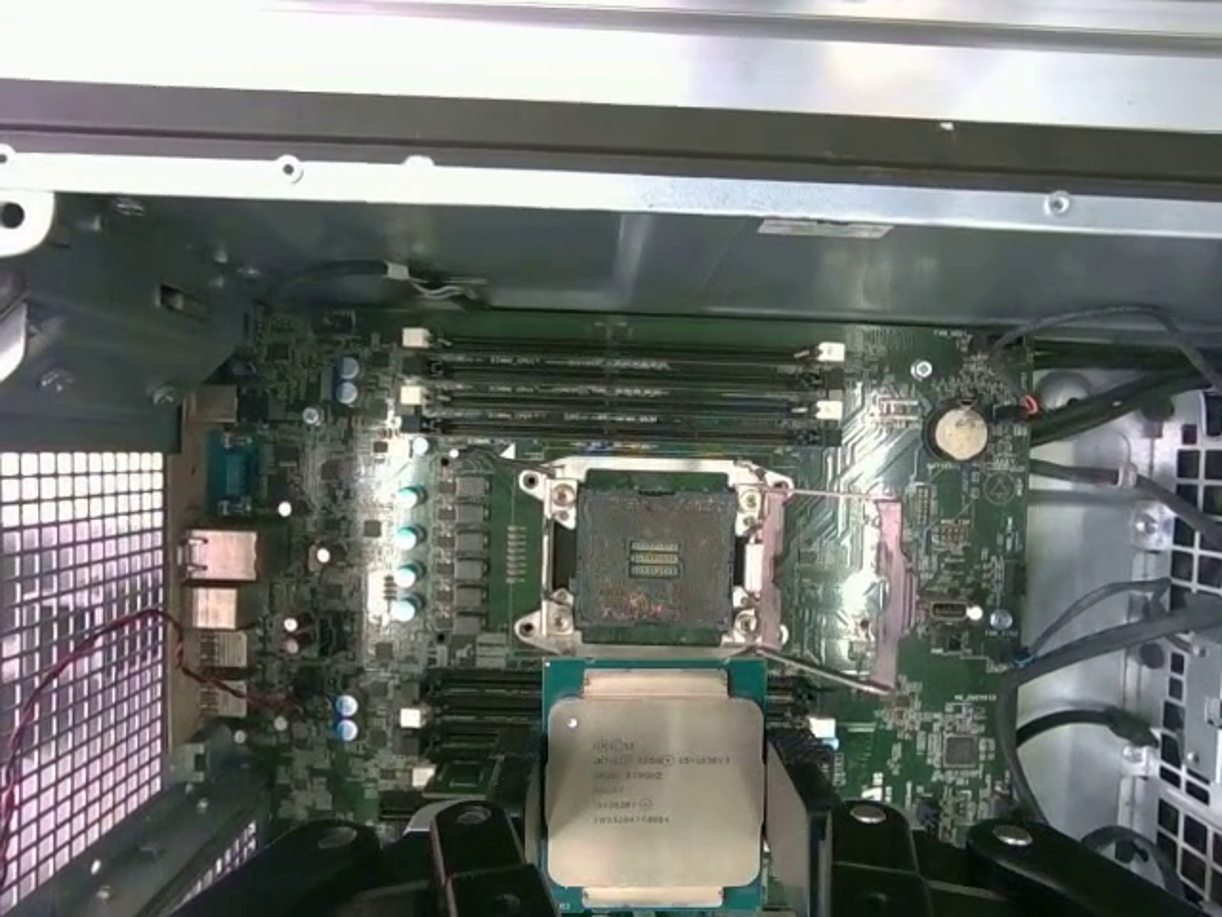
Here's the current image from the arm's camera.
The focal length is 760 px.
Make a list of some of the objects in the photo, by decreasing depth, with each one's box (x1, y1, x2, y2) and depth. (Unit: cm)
1. black cable: [1027, 579, 1170, 655], 30.3 cm
2. black cable: [1016, 707, 1157, 747], 29.9 cm
3. black cable: [1029, 367, 1207, 445], 29.9 cm
4. black RAM slot: [424, 403, 811, 432], 28.6 cm
5. green computer motherboard: [208, 309, 1029, 841], 28.5 cm
6. black RAM slot: [426, 667, 542, 692], 28.5 cm
7. black cable: [1081, 825, 1184, 898], 28.4 cm
8. black RAM slot: [422, 371, 844, 401], 28.4 cm
9. black RAM slot: [428, 692, 540, 718], 28.3 cm
10. black RAM slot: [424, 418, 840, 447], 28.3 cm
11. black RAM slot: [428, 392, 815, 416], 28.1 cm
12. black cable: [1029, 460, 1222, 548], 27.9 cm
13. black cable: [989, 304, 1222, 394], 26.9 cm
14. black cable: [263, 260, 481, 306], 25.9 cm
15. black cable: [995, 594, 1222, 821], 22.2 cm
16. metal CPU socket: [544, 659, 764, 909], 14.5 cm

